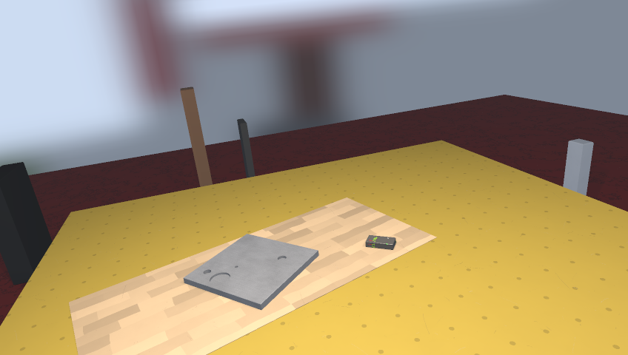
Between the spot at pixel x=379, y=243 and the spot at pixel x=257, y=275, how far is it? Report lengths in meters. 0.24 m
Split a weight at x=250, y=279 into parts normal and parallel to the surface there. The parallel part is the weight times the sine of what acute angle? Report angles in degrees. 0°
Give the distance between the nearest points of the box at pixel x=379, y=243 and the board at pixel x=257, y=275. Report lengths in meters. 0.09 m
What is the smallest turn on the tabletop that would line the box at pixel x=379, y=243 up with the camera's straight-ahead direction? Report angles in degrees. 66°
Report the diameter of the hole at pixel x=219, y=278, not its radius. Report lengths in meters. 0.04 m
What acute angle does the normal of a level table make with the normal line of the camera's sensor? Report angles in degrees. 70°
